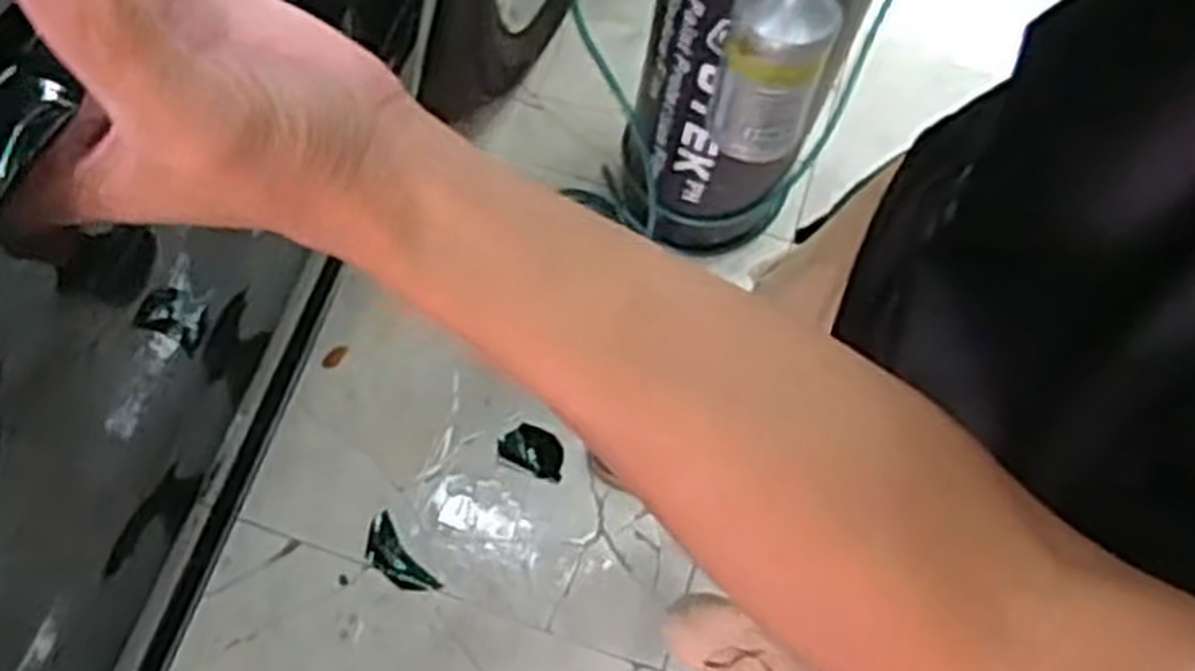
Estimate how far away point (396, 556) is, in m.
1.347
